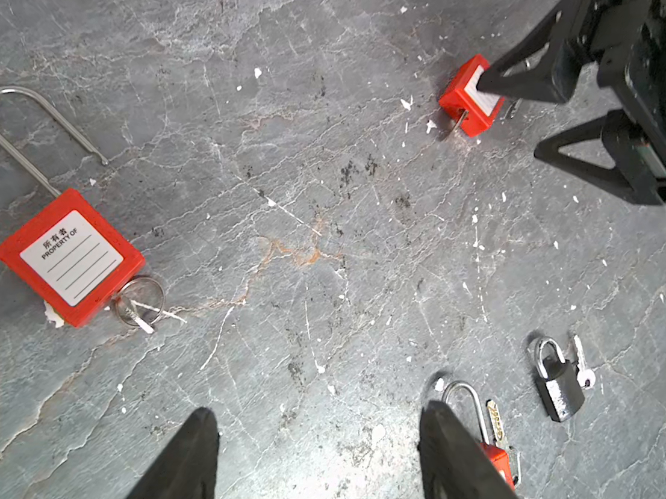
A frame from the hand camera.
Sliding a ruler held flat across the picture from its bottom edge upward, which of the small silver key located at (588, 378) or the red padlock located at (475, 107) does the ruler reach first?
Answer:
the small silver key
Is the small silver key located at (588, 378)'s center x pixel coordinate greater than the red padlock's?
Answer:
yes
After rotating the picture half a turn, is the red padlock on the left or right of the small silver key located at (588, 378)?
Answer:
right
